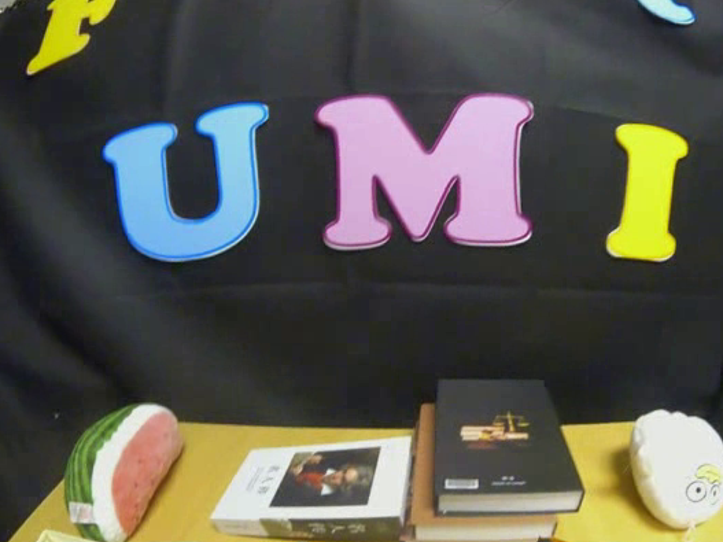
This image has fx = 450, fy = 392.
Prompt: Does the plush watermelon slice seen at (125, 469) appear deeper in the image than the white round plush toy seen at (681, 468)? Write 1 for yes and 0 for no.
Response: 1

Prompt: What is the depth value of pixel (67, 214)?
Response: roughly 77.5 centimetres

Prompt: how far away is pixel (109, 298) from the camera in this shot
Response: roughly 80.6 centimetres

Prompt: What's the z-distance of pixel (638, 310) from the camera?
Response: roughly 76.3 centimetres

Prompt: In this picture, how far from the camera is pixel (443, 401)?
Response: roughly 60.8 centimetres

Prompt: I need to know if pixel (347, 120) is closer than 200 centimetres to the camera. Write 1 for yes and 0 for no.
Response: 1

